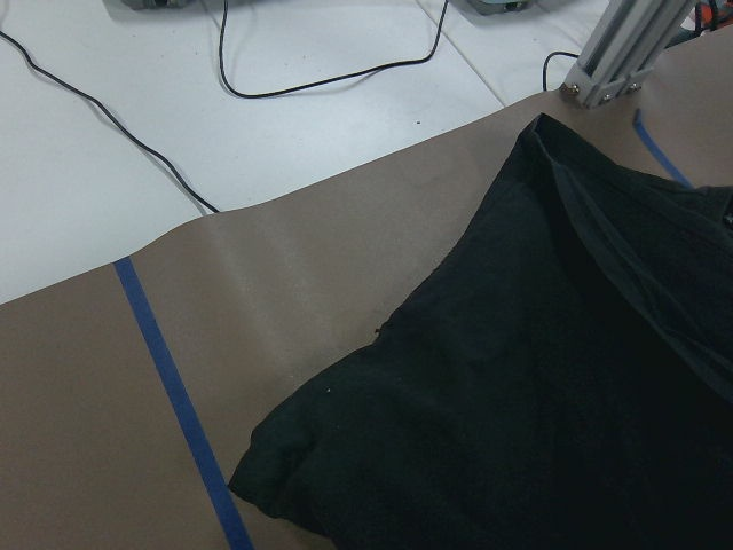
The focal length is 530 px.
Is the distance from the camera to pixel (x=553, y=193) smaller than the distance from the camera to pixel (x=12, y=474)?
Answer: No.
In this picture, how far from the camera is pixel (x=301, y=463)? A rough figure will do. Say it as you would aloud.
Answer: Twenty-seven centimetres.
Assess if pixel (x=676, y=154) is at a larger distance from the camera than pixel (x=620, y=407).
Answer: Yes.
Pixel (x=120, y=334) — depth? A rough figure will do. Say it as you would aloud.
Answer: Thirty-one centimetres.
Measure pixel (x=120, y=334) to pixel (x=12, y=474), straight line. A rough figure will do. Say it as you would aloud.
Answer: Nine centimetres.
